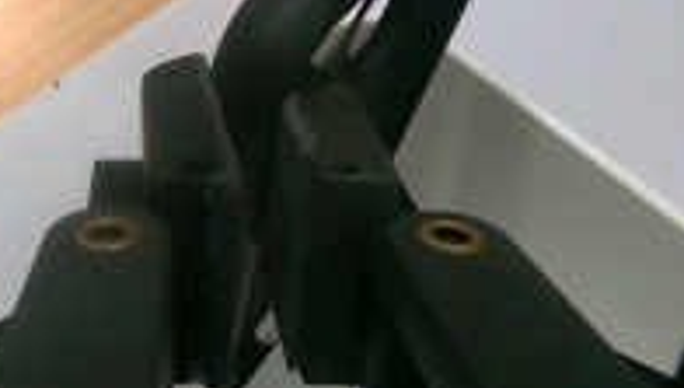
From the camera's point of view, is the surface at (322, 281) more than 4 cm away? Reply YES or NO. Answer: YES
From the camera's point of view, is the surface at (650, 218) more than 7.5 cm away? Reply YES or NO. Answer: YES
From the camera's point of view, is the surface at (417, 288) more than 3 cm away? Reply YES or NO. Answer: YES
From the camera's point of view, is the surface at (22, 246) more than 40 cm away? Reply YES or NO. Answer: NO
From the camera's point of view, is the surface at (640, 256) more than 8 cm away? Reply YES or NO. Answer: YES
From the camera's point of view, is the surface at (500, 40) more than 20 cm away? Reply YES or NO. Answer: YES
